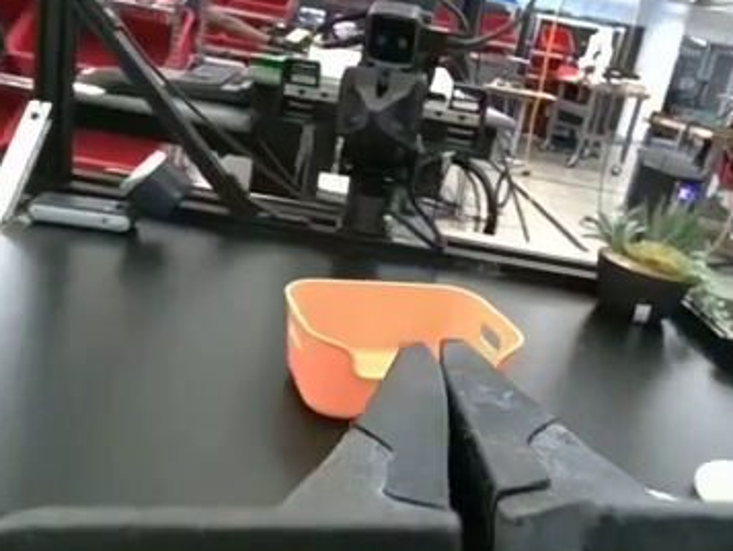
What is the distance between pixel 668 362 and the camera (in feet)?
2.15

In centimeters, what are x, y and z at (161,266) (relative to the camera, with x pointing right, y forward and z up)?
(-20.4, 65.6, 0.9)

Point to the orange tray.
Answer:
(380,350)

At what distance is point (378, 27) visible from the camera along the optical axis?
0.58 metres

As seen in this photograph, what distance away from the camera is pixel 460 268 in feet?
2.69

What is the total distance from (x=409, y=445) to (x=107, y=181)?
838 mm

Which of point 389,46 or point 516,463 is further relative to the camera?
point 389,46

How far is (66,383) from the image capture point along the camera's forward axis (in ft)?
1.45

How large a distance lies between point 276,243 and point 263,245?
1.9 centimetres

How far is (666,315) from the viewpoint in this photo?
753 millimetres

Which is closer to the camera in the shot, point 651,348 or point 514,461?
point 514,461

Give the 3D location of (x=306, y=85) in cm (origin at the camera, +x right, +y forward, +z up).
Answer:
(-5.5, 60.4, 17.4)

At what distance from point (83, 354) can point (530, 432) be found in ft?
1.52

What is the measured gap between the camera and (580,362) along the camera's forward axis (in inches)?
24.38

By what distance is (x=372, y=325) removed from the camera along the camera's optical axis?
0.53 metres

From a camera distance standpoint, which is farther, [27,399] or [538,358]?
[538,358]

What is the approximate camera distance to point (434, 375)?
0.09 meters

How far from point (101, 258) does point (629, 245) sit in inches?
22.29
